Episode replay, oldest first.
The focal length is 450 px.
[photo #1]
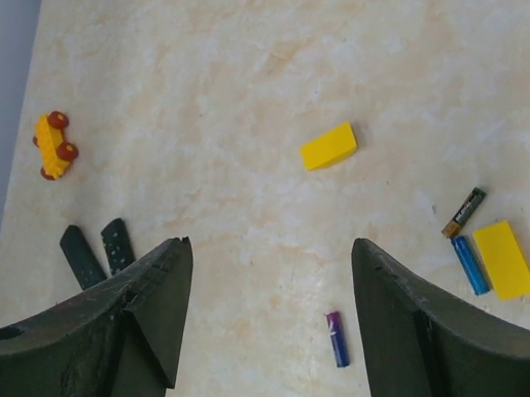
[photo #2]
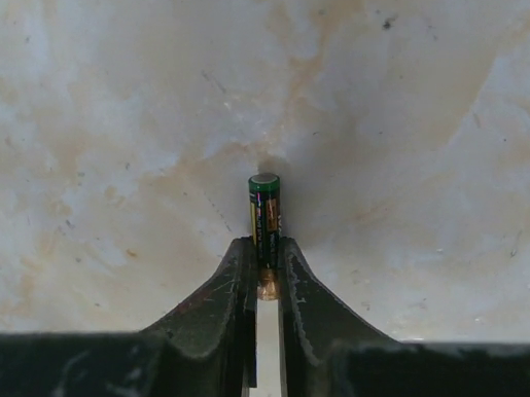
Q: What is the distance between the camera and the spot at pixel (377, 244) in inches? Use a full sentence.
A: The distance from the camera to the spot at pixel (377, 244) is 5.6 in.
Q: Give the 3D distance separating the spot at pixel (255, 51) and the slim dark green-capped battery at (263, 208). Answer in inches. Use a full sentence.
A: The spot at pixel (255, 51) and the slim dark green-capped battery at (263, 208) are 1.8 in apart.
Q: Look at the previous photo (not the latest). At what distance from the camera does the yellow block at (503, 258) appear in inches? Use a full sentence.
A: The estimated depth of the yellow block at (503, 258) from the camera is 11.7 in.
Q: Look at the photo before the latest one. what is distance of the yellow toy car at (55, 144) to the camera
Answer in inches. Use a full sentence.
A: Seen from the camera, the yellow toy car at (55, 144) lies at a depth of 25.7 in.
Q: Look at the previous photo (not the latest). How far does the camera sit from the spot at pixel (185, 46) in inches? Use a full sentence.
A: The distance from the camera to the spot at pixel (185, 46) is 21.5 in.
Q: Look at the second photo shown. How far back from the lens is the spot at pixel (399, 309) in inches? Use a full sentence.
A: From the look of it, the spot at pixel (399, 309) is 6.0 in from the camera.
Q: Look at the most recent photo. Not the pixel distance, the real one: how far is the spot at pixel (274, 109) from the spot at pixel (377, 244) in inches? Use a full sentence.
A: The Euclidean distance from the spot at pixel (274, 109) to the spot at pixel (377, 244) measures 2.1 in.
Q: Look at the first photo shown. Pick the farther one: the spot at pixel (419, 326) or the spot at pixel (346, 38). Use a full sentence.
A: Comparing the spot at pixel (346, 38) and the spot at pixel (419, 326), the more distant object is the spot at pixel (346, 38).
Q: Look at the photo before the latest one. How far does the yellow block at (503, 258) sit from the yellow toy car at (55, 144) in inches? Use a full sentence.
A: The yellow block at (503, 258) lies at a distance from the yellow toy car at (55, 144) of about 23.6 in.
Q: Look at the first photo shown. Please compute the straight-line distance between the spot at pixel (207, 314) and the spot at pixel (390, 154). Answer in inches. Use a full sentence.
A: A straight line from the spot at pixel (207, 314) to the spot at pixel (390, 154) would be 9.8 in long.
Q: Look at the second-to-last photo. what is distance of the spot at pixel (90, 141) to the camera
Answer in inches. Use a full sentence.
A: The distance between the lens and the spot at pixel (90, 141) is 25.3 in.
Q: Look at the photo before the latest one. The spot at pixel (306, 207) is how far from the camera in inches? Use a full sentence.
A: The distance between the lens and the spot at pixel (306, 207) is 16.2 in.
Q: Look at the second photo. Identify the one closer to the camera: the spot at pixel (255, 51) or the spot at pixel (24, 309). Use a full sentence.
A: Measured from the camera, the closer of the spot at pixel (255, 51) and the spot at pixel (24, 309) is the spot at pixel (255, 51).
